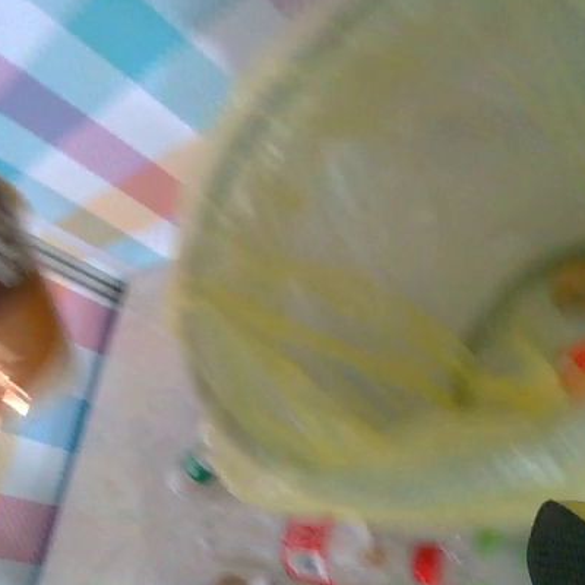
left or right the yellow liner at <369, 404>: Right.
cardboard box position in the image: Cardboard box not found.
